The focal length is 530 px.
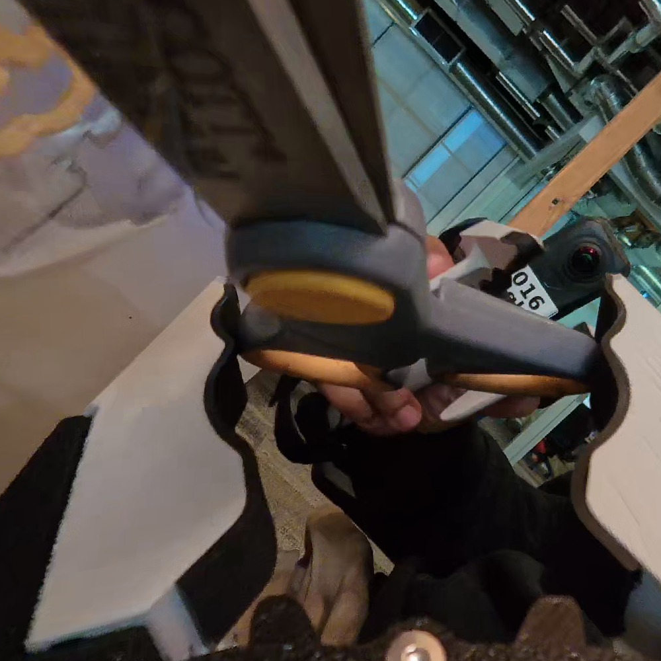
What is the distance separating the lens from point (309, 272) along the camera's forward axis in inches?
2.84

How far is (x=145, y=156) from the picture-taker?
246 mm

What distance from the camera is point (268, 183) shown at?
0.07m

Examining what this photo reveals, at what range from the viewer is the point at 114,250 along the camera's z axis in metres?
0.29

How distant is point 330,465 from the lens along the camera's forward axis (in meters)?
0.34

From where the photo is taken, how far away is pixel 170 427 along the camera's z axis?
89 mm

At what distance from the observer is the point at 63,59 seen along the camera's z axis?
12.1 cm

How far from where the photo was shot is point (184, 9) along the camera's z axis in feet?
0.16

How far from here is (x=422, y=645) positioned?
54 mm
